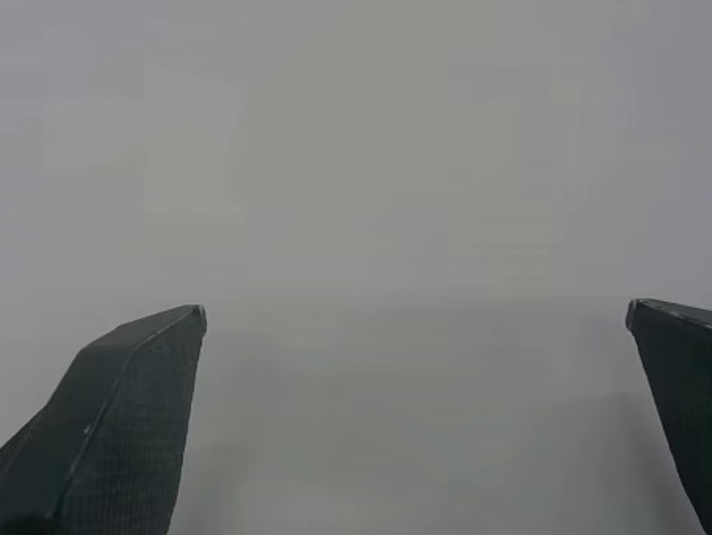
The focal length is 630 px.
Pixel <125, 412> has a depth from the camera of 7 cm.
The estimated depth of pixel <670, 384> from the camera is 9 cm.
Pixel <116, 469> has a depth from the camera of 7 cm.
